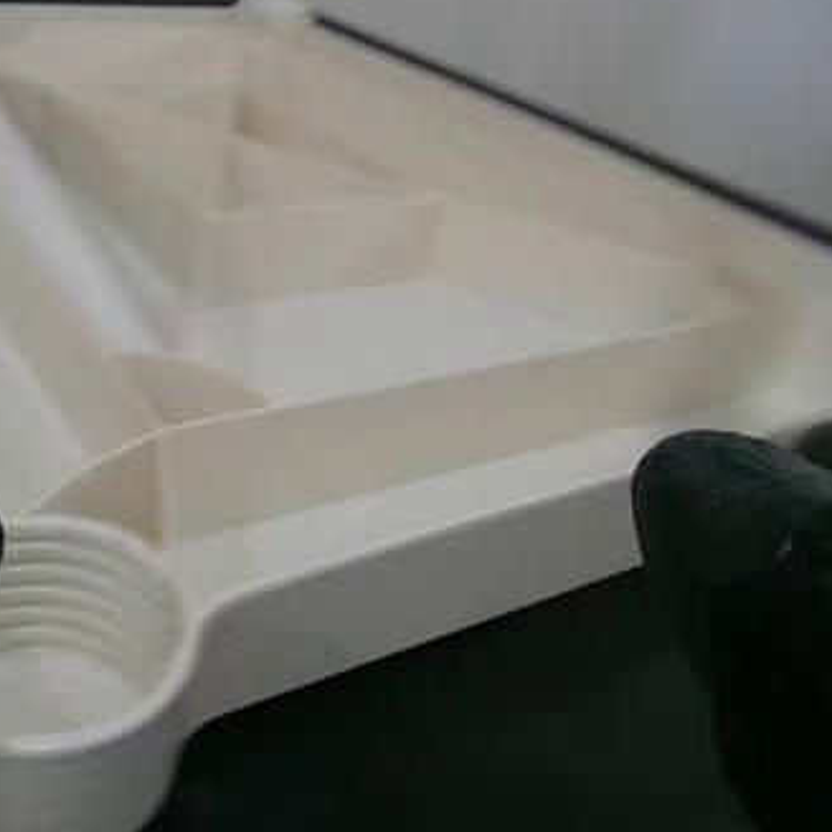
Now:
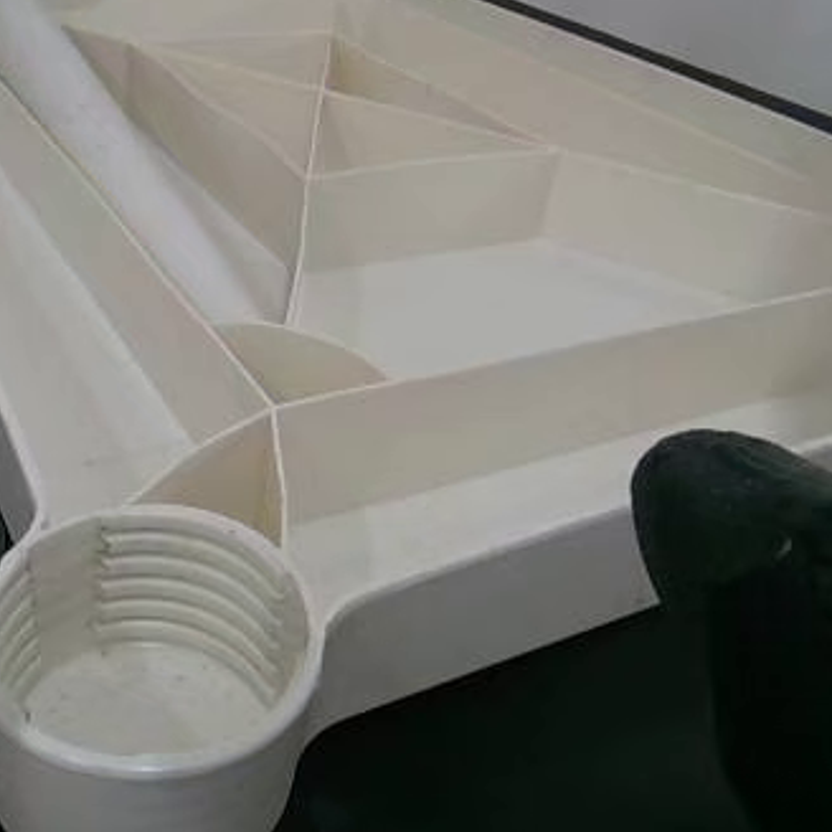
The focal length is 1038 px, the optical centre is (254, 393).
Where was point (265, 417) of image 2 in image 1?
[154, 437]
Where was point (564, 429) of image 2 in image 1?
[433, 452]
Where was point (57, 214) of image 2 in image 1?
out of view
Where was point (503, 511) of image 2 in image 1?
[375, 525]
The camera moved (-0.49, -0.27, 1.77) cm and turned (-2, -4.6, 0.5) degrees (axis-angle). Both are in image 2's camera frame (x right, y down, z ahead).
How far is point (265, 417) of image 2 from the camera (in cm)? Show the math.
Match in image 1: (154, 437)
Lens distortion: small
With the camera's turn undone = (154, 437) rotated by (2, 4.6, -0.5) degrees = (238, 401)
Parallax in x = 238 − 265 = -27 px
Pixels from centre = 238 − 254 = -16 px
Depth = (focal length × move right − pixels from centre × move ahead) ÷ parallax = (1038 × (-0.49) − (-16) × 1.77) ÷ (-27) = (-508.62 − (-28.32)) ÷ (-27) = -480.3 ÷ (-27) = 17.8 cm
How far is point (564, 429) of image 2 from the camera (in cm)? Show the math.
Match in image 1: (433, 452)
Lens distortion: small
With the camera's turn undone = (433, 452) rotated by (2, 4.6, -0.5) degrees = (520, 414)
Parallax in x = 520 − 564 = -44 px
Pixels from centre = 520 − 254 = 266 px
Depth = (focal length × move right − pixels from centre × move ahead) ÷ parallax = (1038 × (-0.49) − 266 × 1.77) ÷ (-44) = (-508.62 − 470.82) ÷ (-44) = -979.44 ÷ (-44) = 22.3 cm
